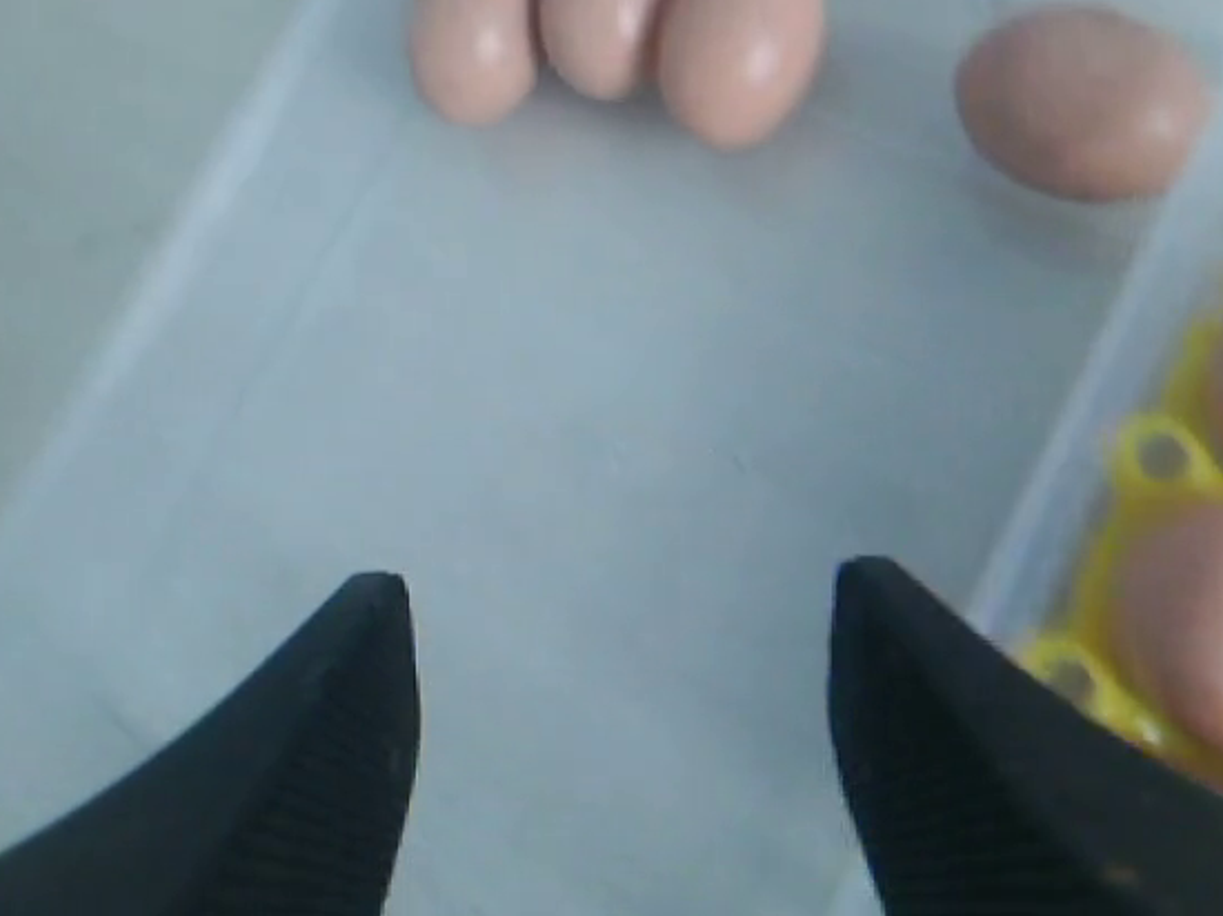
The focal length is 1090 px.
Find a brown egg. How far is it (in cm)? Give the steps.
Pixel: (472, 23)
Edges: (411, 28), (531, 25)
Size in pixels = sqrt((531 - 411)^2 + (28 - 25)^2) = 120 px
True size: about 3.7 cm
Distance from the camera = focal length * true size / size in pixels = 1090 * 3.7 / 120 = 33.6 cm
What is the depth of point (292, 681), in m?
0.092
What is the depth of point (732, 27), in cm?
28.9
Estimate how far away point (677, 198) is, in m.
0.332
